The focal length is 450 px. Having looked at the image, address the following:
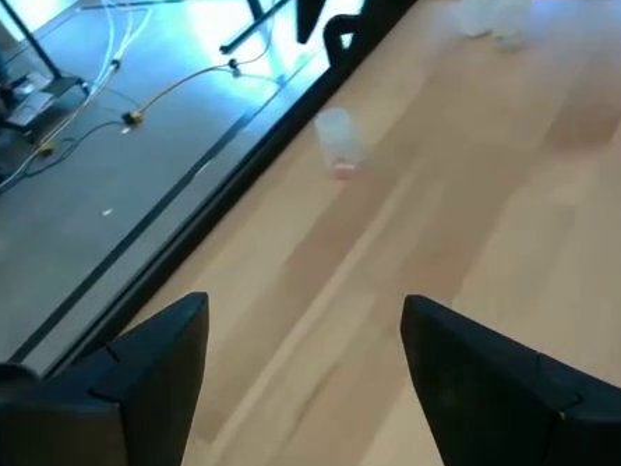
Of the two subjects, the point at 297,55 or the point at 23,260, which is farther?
the point at 297,55

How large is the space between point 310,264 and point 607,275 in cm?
21.3

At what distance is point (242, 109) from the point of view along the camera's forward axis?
7.705 feet

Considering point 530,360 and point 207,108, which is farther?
point 207,108

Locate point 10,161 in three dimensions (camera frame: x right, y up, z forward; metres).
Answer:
(-1.987, 0.478, 2.803)

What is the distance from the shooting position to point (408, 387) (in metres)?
0.305

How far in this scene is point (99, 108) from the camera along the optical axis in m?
2.916

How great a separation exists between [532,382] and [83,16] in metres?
5.213

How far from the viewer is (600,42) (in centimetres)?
48.3

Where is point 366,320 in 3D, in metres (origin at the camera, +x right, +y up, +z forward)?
(0.041, -0.066, 0.345)

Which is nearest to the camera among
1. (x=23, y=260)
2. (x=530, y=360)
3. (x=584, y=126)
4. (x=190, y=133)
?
(x=530, y=360)

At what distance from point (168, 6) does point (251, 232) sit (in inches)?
160.79

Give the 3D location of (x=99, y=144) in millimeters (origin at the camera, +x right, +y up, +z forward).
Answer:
(-1254, 528, 2581)

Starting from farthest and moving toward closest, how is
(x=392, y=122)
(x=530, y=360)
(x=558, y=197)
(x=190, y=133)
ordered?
(x=190, y=133) → (x=392, y=122) → (x=558, y=197) → (x=530, y=360)

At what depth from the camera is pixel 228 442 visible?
31.0 cm

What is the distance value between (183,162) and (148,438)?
7.404ft

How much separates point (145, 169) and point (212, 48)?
116.7cm

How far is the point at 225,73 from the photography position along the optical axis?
8.815 ft

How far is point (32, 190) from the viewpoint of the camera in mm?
2472

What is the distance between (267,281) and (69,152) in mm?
2713

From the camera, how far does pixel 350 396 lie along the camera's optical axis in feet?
1.016

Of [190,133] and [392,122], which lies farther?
[190,133]

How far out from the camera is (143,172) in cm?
225.1
